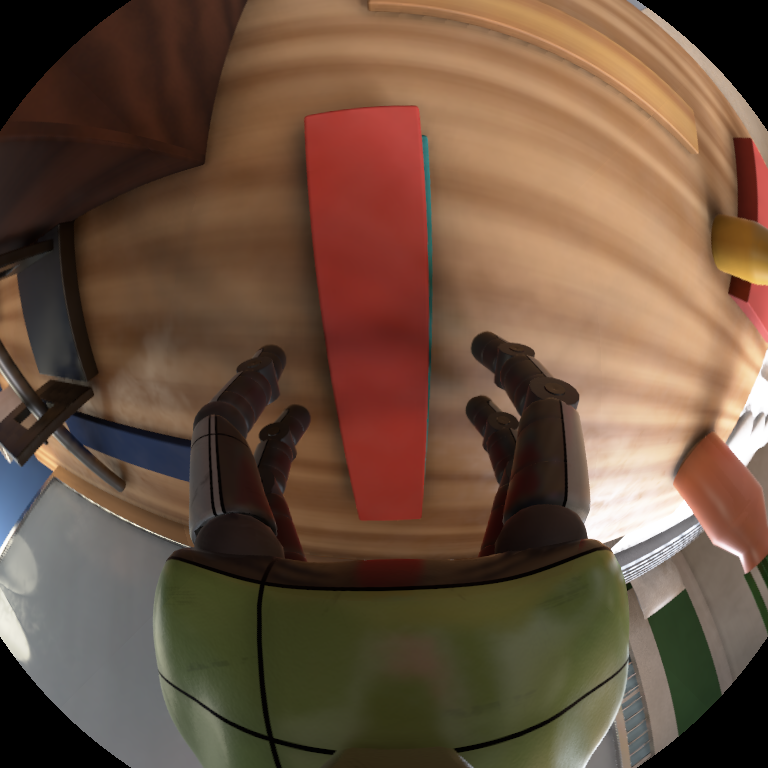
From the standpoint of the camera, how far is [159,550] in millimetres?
227

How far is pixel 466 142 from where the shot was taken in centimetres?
9.6

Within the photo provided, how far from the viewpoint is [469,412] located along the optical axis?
0.142 meters

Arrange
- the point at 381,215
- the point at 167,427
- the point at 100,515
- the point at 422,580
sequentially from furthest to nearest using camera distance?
the point at 100,515, the point at 167,427, the point at 381,215, the point at 422,580

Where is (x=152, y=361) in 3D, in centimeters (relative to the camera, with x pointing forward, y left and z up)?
(15.4, 17.0, 1.7)

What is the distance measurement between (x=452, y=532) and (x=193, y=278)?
12.04 inches

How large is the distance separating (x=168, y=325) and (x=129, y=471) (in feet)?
0.765

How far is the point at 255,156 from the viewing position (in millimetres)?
98

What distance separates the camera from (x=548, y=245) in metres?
0.121

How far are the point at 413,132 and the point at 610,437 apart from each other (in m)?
0.273

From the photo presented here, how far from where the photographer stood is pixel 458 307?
0.141 m

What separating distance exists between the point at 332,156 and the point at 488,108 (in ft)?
0.290

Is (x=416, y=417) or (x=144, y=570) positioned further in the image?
(x=144, y=570)

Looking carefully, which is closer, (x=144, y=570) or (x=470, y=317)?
(x=470, y=317)

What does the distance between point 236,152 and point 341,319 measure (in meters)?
0.113

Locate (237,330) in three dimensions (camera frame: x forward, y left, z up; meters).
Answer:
(0.146, 0.086, 0.032)

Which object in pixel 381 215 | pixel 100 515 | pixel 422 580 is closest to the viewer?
pixel 422 580

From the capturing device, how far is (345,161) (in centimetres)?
8.8

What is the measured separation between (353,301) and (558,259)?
0.385ft

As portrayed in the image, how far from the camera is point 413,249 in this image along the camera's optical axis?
0.108m

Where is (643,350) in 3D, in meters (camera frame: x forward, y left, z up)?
(0.150, -0.205, 0.026)

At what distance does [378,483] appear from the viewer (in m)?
0.178
